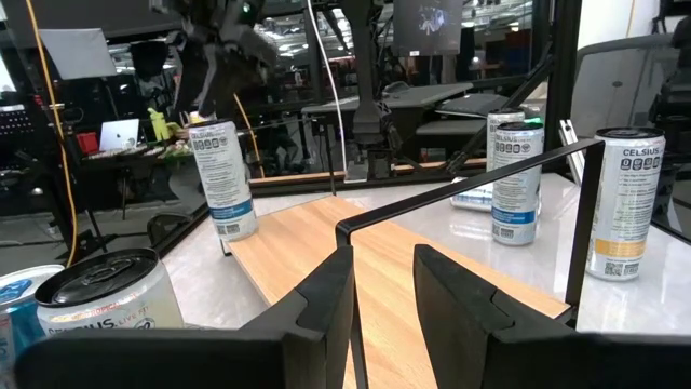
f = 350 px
(1) How far ahead along the tool axis is the canned beverage at (219, 158) from the TCP?
A) 0.328m
B) 1.401m
C) 0.677m
Solution: A
(2) lateral delta fingertips to the canned beverage at (219, 158)
A) 0.172m to the left
B) 0.172m to the right
Solution: A
(3) How do I get my jaws over to the blue-tabbed can at (19, 327)? Need all three directions.
A) 0.204m to the right; 0.086m down; 0.069m forward
B) 0.204m to the left; 0.086m down; 0.069m forward
C) 0.204m to the left; 0.086m up; 0.069m forward
D) 0.204m to the right; 0.086m up; 0.069m forward
Solution: B
